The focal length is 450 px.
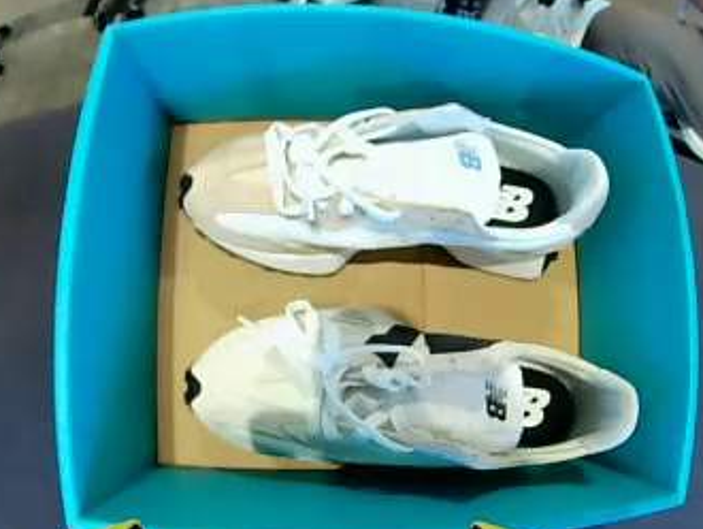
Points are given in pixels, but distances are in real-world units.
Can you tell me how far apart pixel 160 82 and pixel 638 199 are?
35.6 centimetres

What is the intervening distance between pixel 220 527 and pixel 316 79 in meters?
0.297

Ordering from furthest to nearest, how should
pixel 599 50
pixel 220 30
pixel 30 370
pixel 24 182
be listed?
pixel 599 50
pixel 24 182
pixel 30 370
pixel 220 30

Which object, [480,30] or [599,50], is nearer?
[480,30]

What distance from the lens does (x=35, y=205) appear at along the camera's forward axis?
33.8cm

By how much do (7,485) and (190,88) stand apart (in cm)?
37.6

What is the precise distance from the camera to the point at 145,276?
30.2cm

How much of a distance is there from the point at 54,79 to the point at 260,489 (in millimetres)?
1581

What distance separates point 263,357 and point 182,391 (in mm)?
103

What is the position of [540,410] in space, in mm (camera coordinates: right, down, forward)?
(139, 98, 293)

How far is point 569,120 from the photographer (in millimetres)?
343

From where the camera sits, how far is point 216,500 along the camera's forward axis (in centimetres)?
22.7

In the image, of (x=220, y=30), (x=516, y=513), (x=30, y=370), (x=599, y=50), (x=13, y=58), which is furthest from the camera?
(x=13, y=58)

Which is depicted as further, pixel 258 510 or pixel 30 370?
pixel 30 370

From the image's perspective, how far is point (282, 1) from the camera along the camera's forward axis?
53.67 inches

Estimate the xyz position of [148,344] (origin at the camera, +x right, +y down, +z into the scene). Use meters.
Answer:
(-0.149, 0.054, 0.302)

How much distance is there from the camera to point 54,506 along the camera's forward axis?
28.2cm

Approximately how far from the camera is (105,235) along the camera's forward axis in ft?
0.771

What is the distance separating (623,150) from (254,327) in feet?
1.009

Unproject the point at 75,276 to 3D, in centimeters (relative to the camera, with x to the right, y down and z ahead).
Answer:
(-13.9, 0.0, 19.9)

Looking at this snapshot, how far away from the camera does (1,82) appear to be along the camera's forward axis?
3.976ft

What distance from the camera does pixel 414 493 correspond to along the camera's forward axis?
25.0cm
